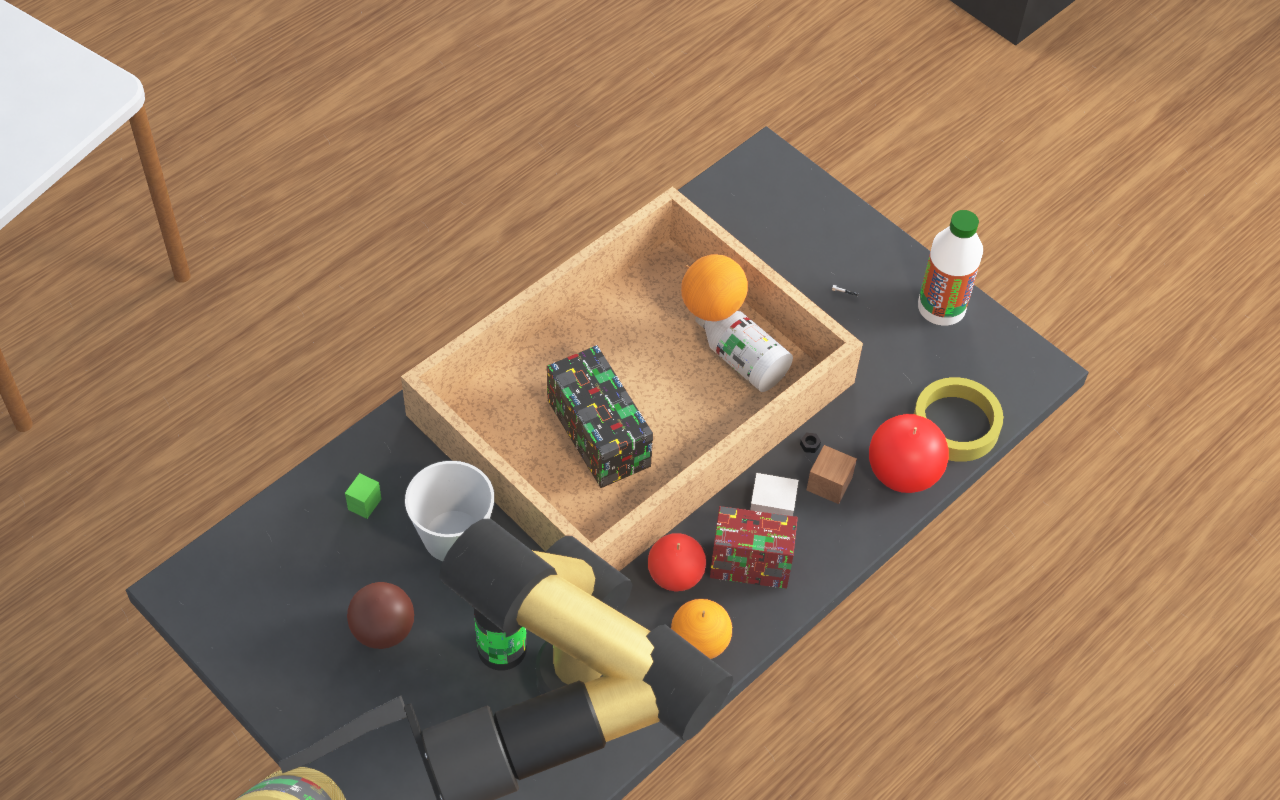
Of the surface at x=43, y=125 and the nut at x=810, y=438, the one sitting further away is the surface at x=43, y=125.
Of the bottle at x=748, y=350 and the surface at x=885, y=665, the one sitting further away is the surface at x=885, y=665.
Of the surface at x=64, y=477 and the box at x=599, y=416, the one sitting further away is the surface at x=64, y=477.
